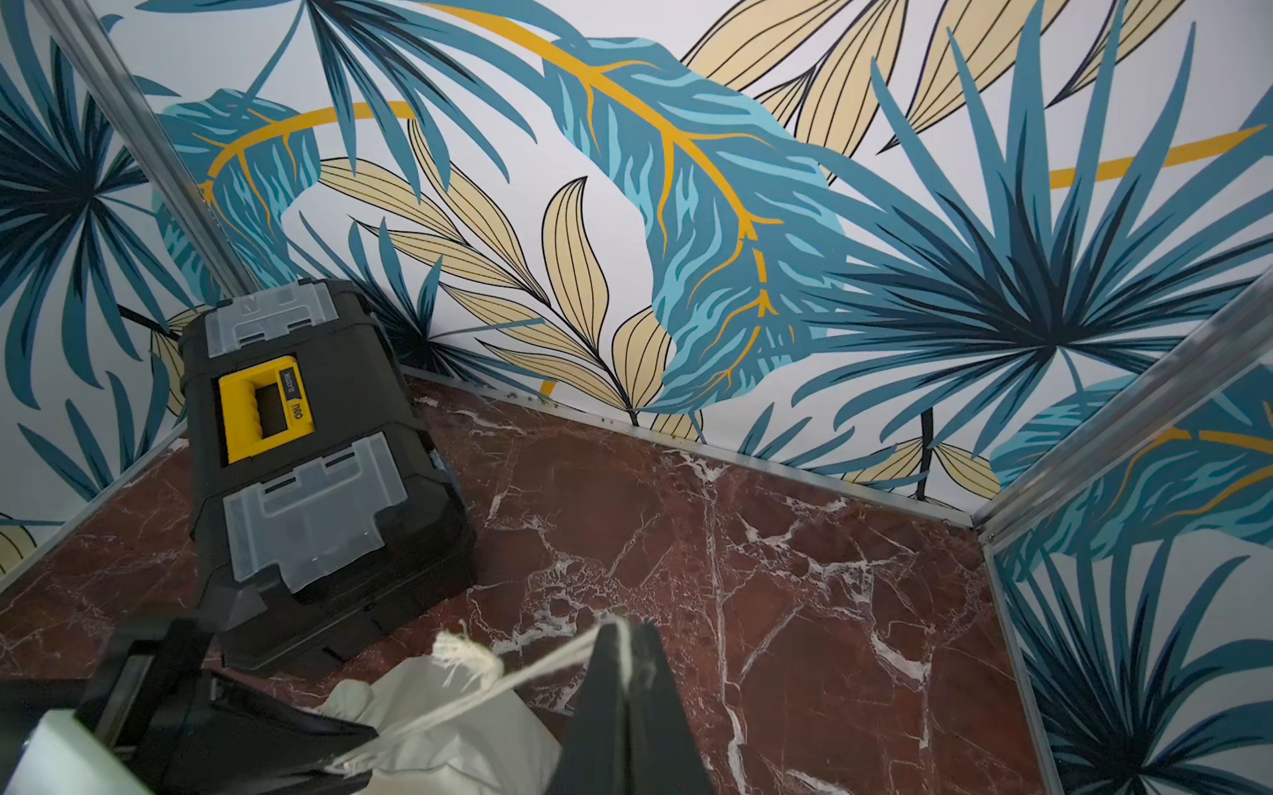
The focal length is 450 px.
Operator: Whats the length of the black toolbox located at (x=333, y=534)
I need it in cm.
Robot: 40.7cm
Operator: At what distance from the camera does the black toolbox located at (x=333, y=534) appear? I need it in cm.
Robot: 37.2cm
